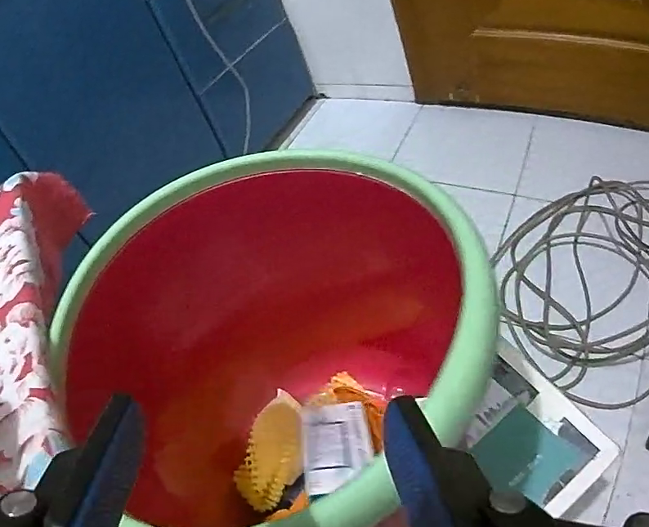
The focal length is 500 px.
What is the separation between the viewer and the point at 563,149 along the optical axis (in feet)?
3.25

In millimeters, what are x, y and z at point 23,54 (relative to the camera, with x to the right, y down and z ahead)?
(-467, -340, 643)

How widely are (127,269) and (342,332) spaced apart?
19.7 cm

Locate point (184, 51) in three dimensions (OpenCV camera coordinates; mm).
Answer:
(-275, -435, 929)

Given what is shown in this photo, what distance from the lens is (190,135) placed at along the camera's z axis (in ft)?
3.27

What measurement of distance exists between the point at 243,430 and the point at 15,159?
58.2 cm

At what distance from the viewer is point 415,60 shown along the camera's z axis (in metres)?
1.12

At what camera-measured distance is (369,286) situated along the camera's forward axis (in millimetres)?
368

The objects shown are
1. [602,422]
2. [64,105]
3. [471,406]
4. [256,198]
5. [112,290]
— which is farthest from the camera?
[64,105]

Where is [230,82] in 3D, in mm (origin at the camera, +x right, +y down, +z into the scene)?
(-202, -407, 1062)

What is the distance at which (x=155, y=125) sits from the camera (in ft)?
2.99

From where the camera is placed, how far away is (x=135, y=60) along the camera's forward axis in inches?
32.91

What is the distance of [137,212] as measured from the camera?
310 mm

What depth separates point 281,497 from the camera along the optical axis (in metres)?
0.37

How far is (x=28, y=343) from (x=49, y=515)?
0.689 feet

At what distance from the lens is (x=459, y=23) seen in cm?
98.5

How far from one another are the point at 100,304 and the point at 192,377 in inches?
4.39

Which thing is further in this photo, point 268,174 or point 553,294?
point 553,294

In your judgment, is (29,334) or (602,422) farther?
(602,422)

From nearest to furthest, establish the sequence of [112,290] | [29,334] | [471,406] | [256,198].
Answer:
[471,406] → [29,334] → [112,290] → [256,198]

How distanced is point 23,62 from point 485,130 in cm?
95.9

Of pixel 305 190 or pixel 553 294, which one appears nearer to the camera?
pixel 305 190

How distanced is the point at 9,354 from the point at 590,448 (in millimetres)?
433
